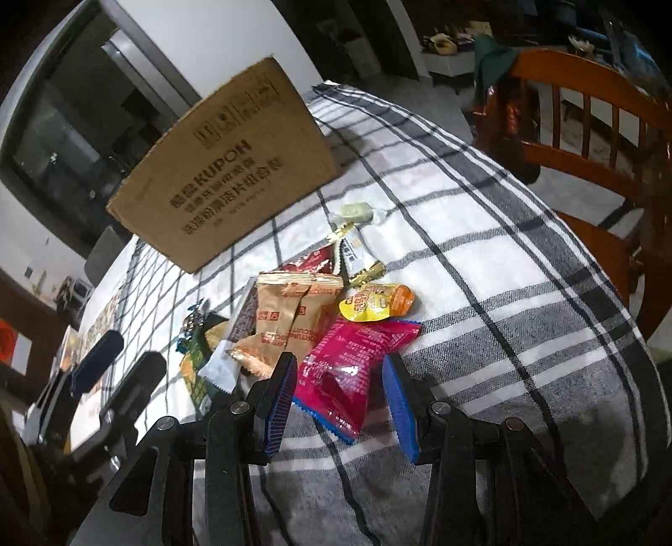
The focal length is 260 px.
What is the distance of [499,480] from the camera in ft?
0.167

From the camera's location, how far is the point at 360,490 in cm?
11.7

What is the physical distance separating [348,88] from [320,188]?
34.9 cm

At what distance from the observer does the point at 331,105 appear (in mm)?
411

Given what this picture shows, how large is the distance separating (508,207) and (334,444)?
0.207 metres

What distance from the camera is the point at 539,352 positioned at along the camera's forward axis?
11.2cm

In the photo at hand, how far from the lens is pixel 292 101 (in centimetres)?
18.2

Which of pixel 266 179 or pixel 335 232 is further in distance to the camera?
pixel 266 179

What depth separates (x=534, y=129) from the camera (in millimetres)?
295

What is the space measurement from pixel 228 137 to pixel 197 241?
13.0 cm

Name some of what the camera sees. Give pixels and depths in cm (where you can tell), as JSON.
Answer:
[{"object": "tablecloth", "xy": [504, 260], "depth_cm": 14.6}, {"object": "yellow pouch", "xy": [374, 304], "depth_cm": 15.4}, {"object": "box", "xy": [235, 176], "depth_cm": 22.3}, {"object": "wooden chair", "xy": [588, 138]}, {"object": "pink packet", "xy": [349, 370], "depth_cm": 13.2}]

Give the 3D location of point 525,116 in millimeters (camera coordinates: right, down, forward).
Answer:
(314, -292, 278)

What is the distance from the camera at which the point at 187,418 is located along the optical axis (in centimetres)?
19.7

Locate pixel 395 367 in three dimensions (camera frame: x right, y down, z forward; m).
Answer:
(0.023, 0.033, 0.104)

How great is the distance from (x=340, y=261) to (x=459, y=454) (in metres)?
0.154

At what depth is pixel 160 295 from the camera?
333 mm

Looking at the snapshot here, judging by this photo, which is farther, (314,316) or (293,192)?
(293,192)

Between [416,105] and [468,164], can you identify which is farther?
[416,105]
